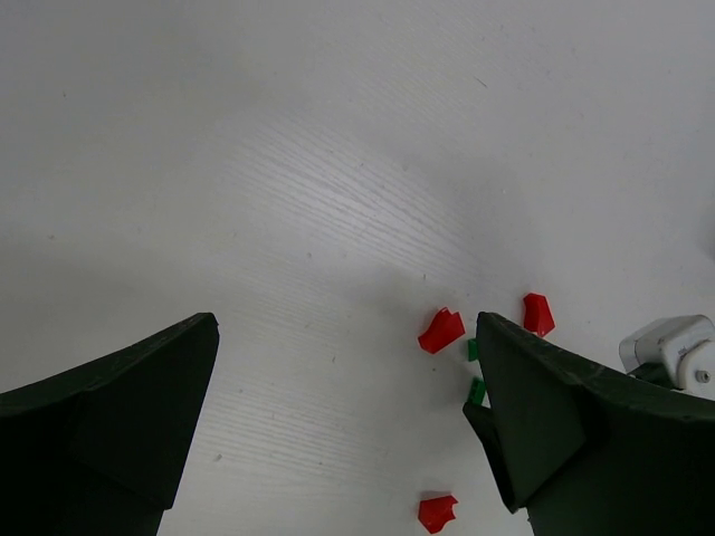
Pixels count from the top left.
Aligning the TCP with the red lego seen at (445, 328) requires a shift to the right.
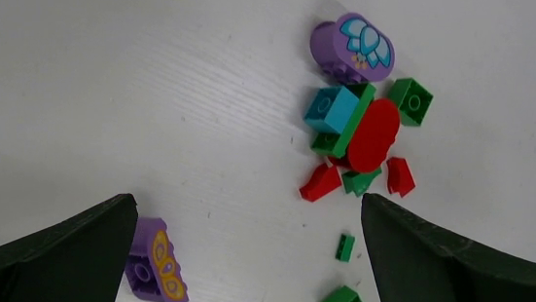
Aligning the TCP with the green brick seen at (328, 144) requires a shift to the right.
